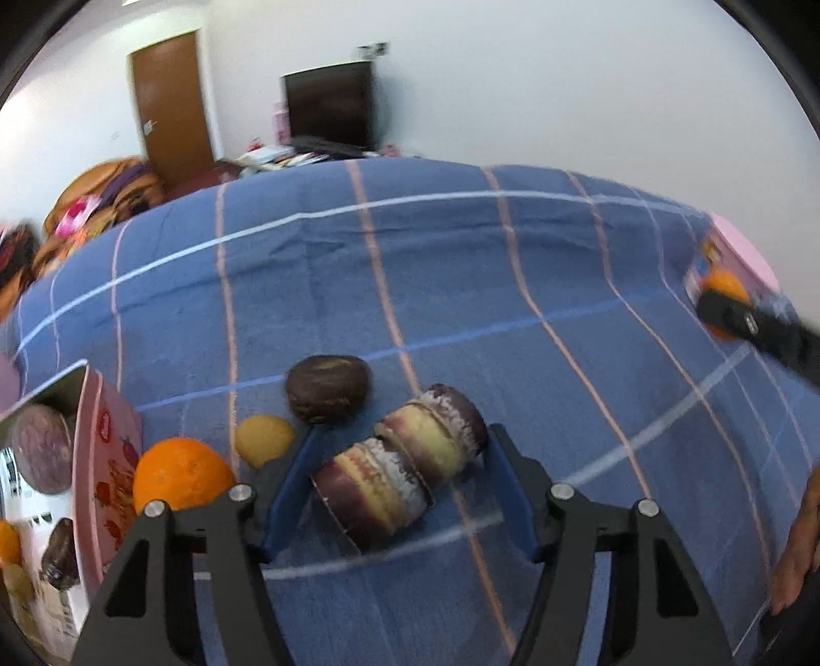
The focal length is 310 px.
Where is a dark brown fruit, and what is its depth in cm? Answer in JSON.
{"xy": [326, 387], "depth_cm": 11.8}
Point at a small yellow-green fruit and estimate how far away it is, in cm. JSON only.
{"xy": [263, 438], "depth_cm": 10.5}
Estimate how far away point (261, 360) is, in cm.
15.2
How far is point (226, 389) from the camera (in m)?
0.143
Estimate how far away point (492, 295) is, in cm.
18.4
